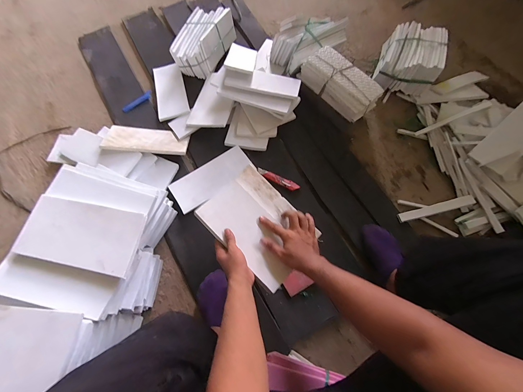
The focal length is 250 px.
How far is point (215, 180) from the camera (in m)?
0.865
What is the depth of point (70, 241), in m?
0.551
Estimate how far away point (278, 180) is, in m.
0.875
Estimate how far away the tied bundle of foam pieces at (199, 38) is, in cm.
107.4
